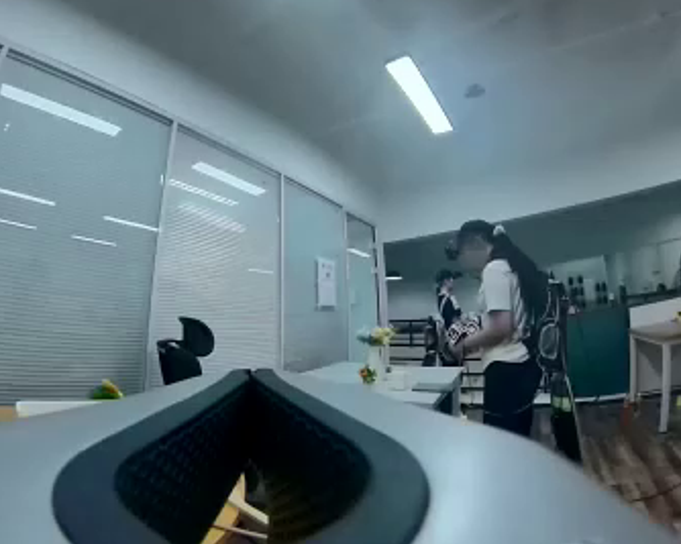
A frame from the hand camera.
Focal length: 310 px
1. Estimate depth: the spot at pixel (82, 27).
96.9 cm
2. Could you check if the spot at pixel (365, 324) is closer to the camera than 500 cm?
yes
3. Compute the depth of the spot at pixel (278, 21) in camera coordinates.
203.4 cm
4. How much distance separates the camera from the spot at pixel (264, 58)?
236.8 cm
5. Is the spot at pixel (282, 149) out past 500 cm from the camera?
no
